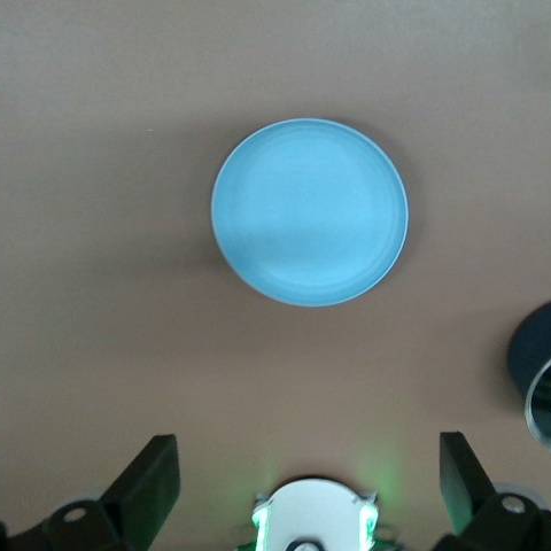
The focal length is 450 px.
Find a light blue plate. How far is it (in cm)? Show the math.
Pixel: (310, 209)
Opposite edges: (241, 143), (378, 280)
Span in pixels = sqrt((378 - 241)**2 + (280 - 143)**2) = 194 px
Actual span ~ 20.1 cm
Depth = focal length * actual span / span in pixels = 450 * 20.1 / 194 = 46.6 cm
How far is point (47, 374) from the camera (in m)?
0.575
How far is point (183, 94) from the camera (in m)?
0.425
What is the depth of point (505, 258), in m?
0.488
